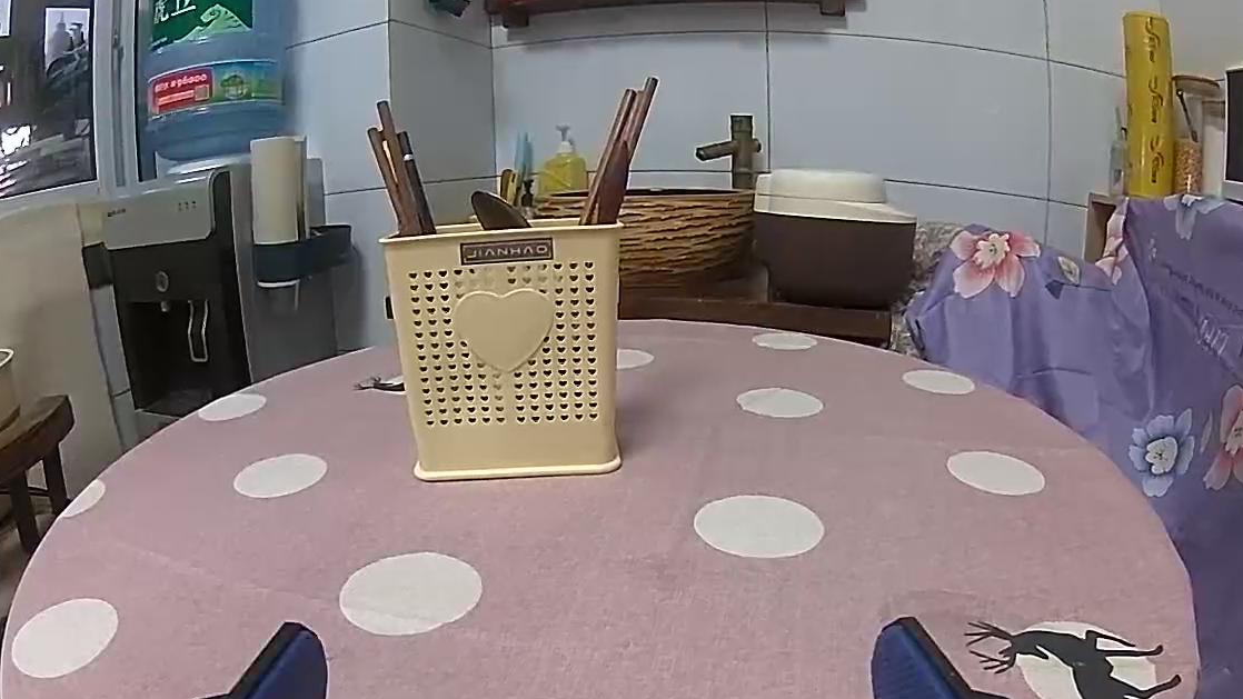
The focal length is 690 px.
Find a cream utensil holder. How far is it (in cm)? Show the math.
Pixel: (500, 318)
Endpoints: (400, 354), (615, 345)
Span in the image = √((615 - 400)² + (354 - 345)²) = 215 px
Physical span ≈ 12.9 cm
Distance = focal length × physical span / span in the image = 690 × 12.9 / 215 = 41.4 cm
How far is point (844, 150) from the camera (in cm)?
121.6
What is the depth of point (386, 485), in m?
0.429
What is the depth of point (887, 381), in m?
0.592
